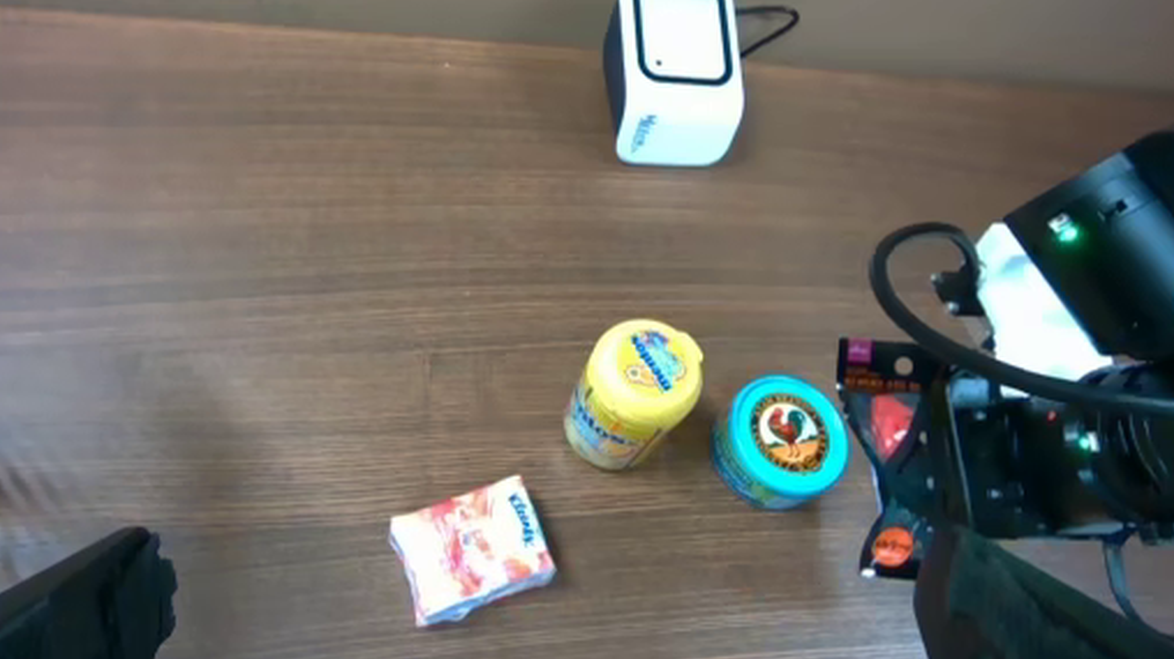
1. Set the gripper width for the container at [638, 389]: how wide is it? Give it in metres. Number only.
0.052
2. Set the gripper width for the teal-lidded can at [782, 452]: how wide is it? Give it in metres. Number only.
0.070
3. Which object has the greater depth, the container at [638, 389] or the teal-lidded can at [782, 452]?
teal-lidded can
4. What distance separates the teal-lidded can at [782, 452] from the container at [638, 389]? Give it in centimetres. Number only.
11.4
